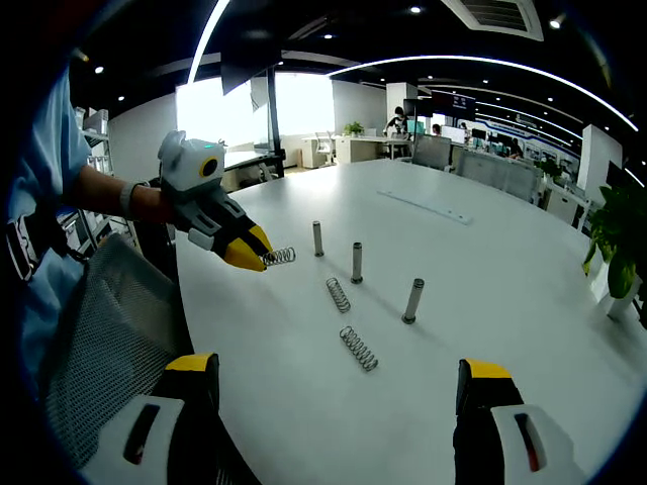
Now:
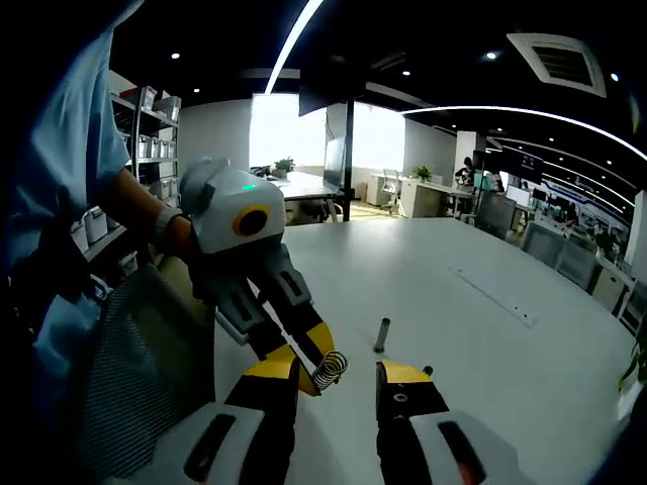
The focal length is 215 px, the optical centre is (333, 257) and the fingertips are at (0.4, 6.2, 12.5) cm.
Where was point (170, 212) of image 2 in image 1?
[132, 183]
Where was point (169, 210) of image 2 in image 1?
[131, 183]
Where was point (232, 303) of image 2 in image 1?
[199, 220]
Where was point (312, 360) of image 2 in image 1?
[258, 249]
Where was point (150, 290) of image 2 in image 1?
[124, 252]
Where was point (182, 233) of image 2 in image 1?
[146, 196]
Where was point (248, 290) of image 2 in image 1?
[207, 213]
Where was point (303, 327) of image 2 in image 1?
[246, 228]
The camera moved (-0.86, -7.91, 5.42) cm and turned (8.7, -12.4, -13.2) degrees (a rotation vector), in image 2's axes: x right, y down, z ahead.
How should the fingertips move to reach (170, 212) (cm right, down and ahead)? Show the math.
Match in image 1: (132, 183)
Lens distortion: too large to triangulate
Depth by eye ~ 18.7 cm
Right of the camera ~ -18.3 cm
Down from the camera ~ -5.0 cm
Offset = (right, down, depth) - fingertips = (-18.3, -5.0, 18.7) - (0.4, 6.2, 12.5) = (-18.7, -11.2, 6.2) cm
Between the fingers? no
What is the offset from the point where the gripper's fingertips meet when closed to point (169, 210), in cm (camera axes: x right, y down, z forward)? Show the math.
Match in image 1: (131, 183)
Lens distortion: too large to triangulate
Depth by eye ~ 18.9 cm
Right of the camera ~ -18.8 cm
Down from the camera ~ -5.4 cm
Offset = (right, down, depth) - fingertips = (-18.8, -5.4, 18.9) - (0.4, 6.2, 12.5) = (-19.2, -11.6, 6.4) cm
Between the fingers? no
